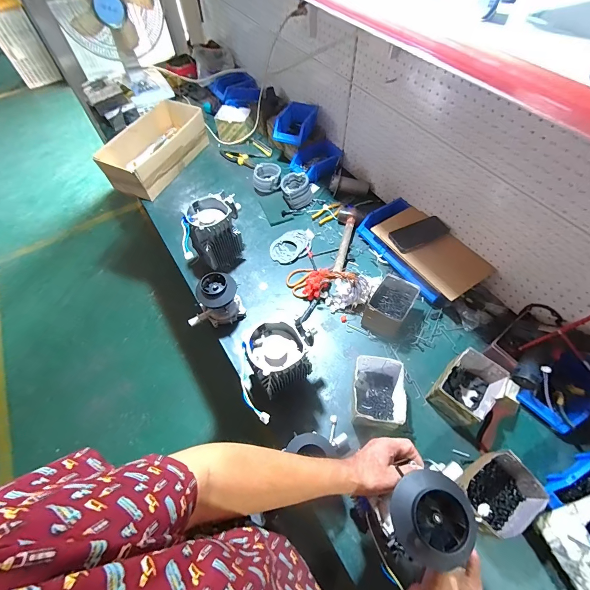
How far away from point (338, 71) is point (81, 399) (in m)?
1.799

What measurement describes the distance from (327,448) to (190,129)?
4.140ft

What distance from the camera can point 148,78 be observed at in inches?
67.61

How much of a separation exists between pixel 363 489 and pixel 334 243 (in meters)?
0.762

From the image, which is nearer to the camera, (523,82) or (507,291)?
(523,82)

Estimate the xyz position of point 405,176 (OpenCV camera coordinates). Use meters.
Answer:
(0.359, -0.385, 1.011)

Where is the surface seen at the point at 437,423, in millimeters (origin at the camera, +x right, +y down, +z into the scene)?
(351, 315, 764)

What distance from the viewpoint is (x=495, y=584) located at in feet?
1.968

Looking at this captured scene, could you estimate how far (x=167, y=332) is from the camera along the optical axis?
1.719m

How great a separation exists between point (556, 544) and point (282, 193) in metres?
1.154

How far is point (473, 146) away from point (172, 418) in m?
1.581

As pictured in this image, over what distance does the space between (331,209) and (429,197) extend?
329mm

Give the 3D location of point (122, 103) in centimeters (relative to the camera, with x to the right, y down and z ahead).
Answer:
(-81.3, -90.3, 147.2)

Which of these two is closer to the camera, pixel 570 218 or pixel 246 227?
pixel 570 218

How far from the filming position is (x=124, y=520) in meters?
0.218

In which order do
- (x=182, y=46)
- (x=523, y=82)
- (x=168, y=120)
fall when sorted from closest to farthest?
(x=523, y=82) → (x=168, y=120) → (x=182, y=46)

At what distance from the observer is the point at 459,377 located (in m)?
0.796

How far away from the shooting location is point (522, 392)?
76.3cm

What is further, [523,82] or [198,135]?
[198,135]

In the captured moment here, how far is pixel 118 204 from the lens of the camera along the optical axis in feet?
7.243

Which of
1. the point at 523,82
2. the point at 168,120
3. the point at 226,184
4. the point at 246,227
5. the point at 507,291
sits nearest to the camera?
the point at 523,82

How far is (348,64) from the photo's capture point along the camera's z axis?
97.9cm

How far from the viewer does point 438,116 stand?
809mm
